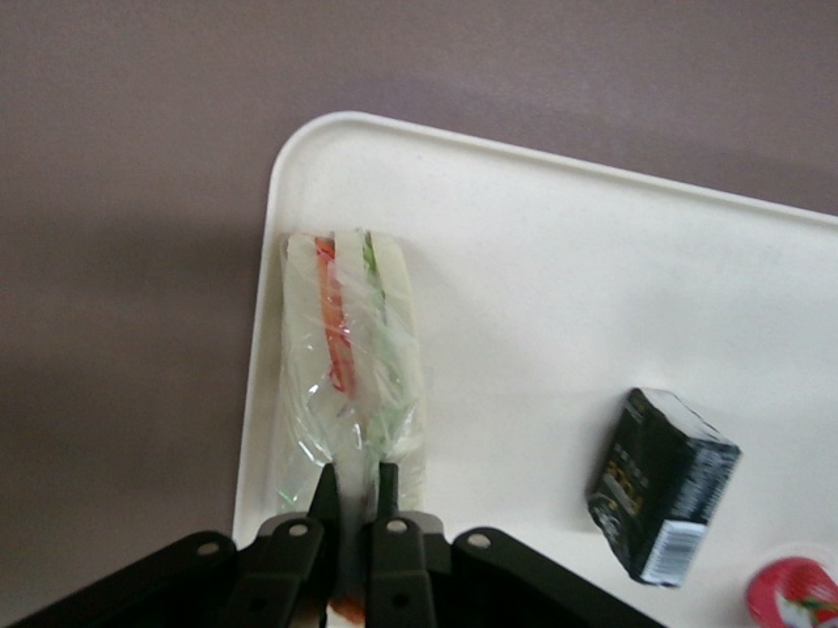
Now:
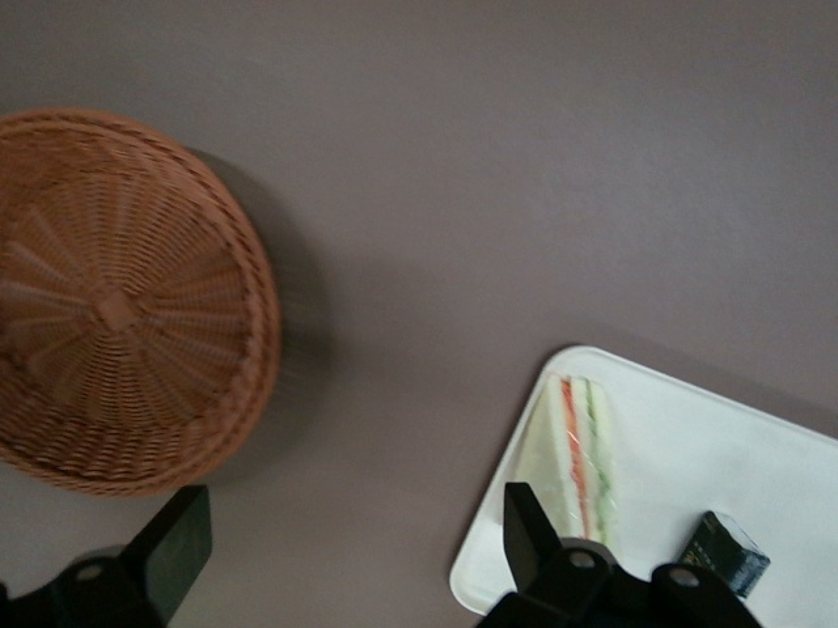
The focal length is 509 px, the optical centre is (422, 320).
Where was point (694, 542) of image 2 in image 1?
[615, 445]
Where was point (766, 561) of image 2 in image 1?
[734, 453]
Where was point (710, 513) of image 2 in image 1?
[635, 392]
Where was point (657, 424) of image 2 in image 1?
[514, 250]
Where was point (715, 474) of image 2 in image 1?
[633, 322]
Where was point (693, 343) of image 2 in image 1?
[546, 79]
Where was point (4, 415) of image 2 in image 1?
out of view
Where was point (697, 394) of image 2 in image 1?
[573, 179]
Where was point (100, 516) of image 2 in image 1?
out of view
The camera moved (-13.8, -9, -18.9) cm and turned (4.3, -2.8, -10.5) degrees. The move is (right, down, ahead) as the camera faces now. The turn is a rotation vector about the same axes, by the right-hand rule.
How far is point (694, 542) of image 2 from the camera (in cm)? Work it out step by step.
Match in image 1: (615, 445)
Lens distortion: small
Corrected for the turn = (615, 445) rotated by (-4.3, 2.8, 10.5) degrees = (618, 526)
Parallax in x = 618 - 694 = -76 px
Pixels from centre = 618 - 422 = 196 px
Depth = (focal length * move right - pixels from centre * move ahead) / parallax = (509 * (-13.8) - 196 * (-18.9)) / (-76) = (-7024.2 - (-3704.4)) / (-76) = -3319.8 / (-76) = 43.7 cm
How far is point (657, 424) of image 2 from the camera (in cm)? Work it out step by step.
Match in image 1: (514, 250)
Lens distortion: small
Corrected for the turn = (514, 250) rotated by (-4.3, 2.8, 10.5) degrees = (547, 308)
Parallax in y = 308 - 424 = -116 px
Pixels from centre = 308 - 320 = -12 px
Depth = (focal length * move down - pixels from centre * move ahead) / parallax = (509 * (-9) - (-12) * (-18.9)) / (-116) = (-4581 - 226.8) / (-116) = -4807.8 / (-116) = 41.4 cm
